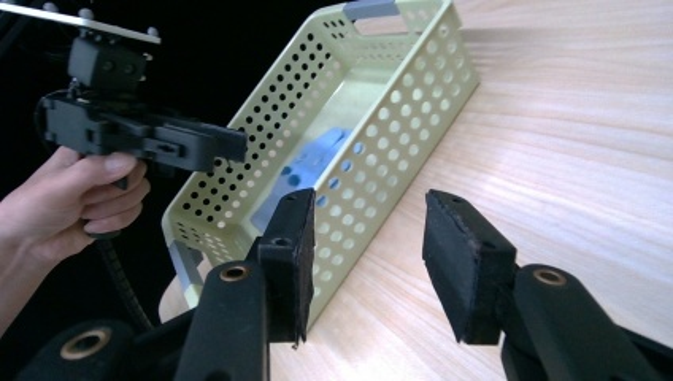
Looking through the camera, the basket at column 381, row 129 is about 24 centimeters away.
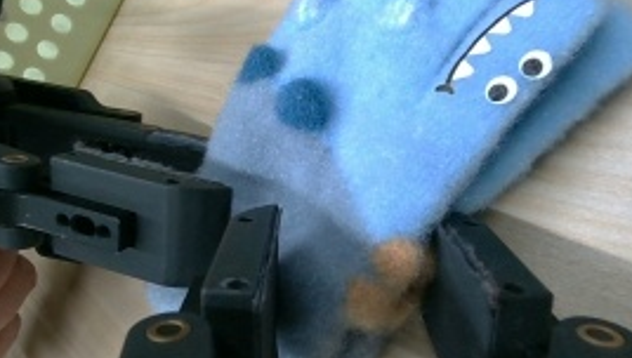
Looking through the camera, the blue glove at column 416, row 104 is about 9 centimeters away.
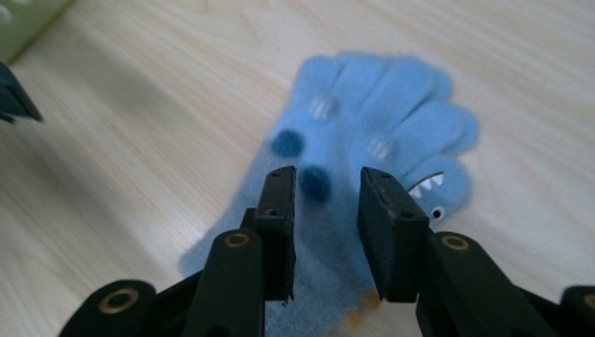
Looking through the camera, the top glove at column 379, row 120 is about 13 centimeters away.
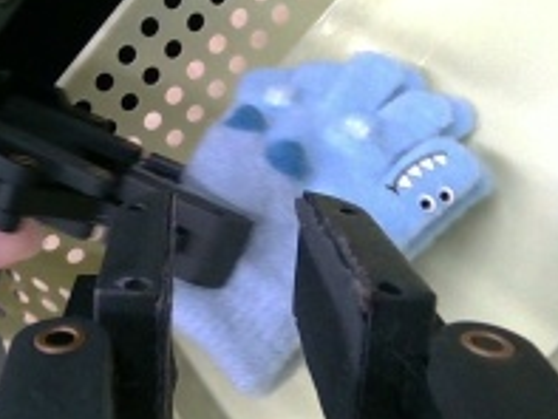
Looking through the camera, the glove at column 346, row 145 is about 21 centimeters away.
